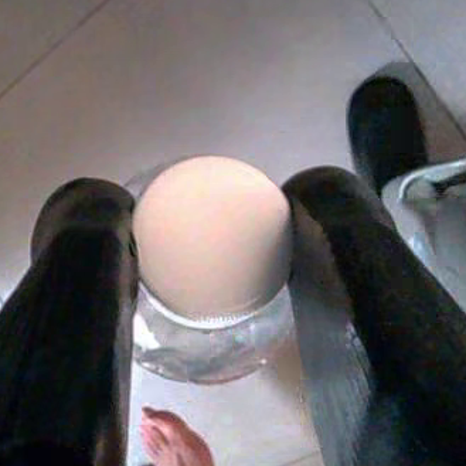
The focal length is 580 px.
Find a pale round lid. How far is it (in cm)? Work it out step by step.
Position in the image: (210, 218)
Edge pixels: (212, 156), (212, 320)
Size in the image = 320 - 156 = 164 px
True size ~ 2.5 cm
Distance = focal length * true size / size in the image = 580 * 2.5 / 164 = 8.8 cm
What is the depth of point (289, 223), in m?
0.090
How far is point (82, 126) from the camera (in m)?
0.656
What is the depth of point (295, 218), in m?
0.091
